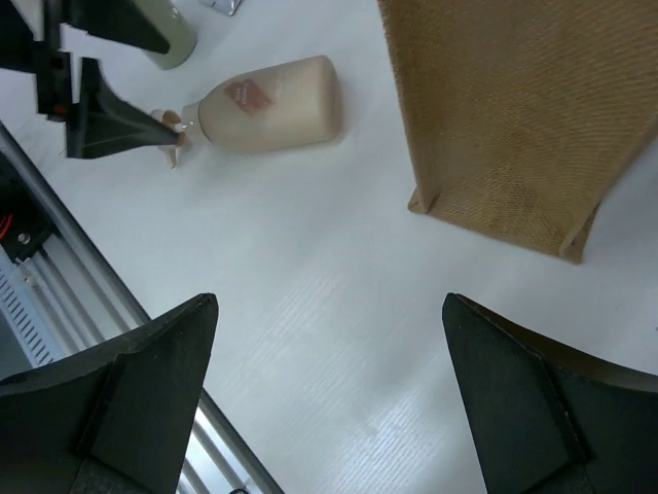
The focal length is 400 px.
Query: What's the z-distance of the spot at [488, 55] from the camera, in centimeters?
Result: approx. 19.1 cm
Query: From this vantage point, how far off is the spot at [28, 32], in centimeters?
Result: approx. 24.8 cm
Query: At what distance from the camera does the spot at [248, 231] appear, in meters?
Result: approx. 0.416 m
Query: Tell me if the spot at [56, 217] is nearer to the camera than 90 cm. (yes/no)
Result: yes
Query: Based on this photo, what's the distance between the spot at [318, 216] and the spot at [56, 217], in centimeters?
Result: approx. 35.6 cm
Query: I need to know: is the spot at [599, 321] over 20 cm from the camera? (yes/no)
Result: yes
